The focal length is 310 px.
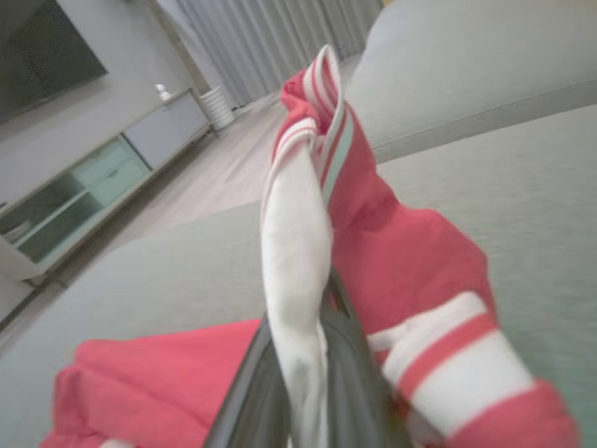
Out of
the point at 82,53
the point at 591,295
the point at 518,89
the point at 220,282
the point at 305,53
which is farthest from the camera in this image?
the point at 305,53

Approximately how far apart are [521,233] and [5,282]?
95.01 inches

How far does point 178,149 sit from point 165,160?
192 millimetres

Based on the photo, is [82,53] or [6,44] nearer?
[6,44]

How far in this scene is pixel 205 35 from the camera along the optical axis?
11.011 ft

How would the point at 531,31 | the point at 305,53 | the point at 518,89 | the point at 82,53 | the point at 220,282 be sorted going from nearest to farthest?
1. the point at 220,282
2. the point at 518,89
3. the point at 531,31
4. the point at 82,53
5. the point at 305,53

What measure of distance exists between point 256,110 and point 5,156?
1.993 meters

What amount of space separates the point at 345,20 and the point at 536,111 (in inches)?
124.23

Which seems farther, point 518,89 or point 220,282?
point 518,89

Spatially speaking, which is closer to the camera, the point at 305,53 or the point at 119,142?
the point at 119,142

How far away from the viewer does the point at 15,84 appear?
1.873m

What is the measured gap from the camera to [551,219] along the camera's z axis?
0.172m

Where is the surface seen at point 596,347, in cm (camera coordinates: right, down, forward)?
(12.2, 5.0, 11.4)

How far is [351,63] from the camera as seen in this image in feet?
9.310

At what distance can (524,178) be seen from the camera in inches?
8.16

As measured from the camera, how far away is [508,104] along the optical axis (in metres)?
0.393

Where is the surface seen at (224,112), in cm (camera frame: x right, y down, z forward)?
(-73.2, -109.3, 316.1)

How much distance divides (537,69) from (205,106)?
2.953 m

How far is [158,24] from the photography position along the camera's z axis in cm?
302.4

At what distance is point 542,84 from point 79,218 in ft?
7.415

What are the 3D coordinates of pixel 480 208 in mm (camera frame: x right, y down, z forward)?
(123, -10, 204)

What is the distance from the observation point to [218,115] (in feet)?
10.248

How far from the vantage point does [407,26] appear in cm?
96.4
